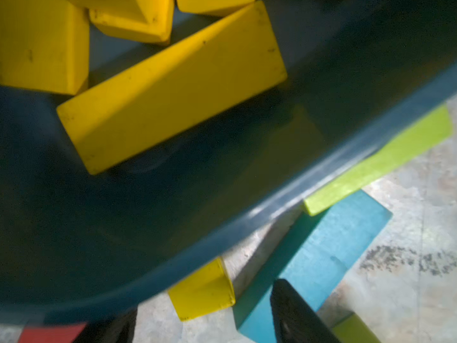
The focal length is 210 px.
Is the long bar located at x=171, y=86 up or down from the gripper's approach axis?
You'd move up.
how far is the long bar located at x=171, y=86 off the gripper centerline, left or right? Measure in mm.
14 millimetres to the left, roughly.
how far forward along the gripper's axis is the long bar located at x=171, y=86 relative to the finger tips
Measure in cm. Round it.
That'd be 3 centimetres.
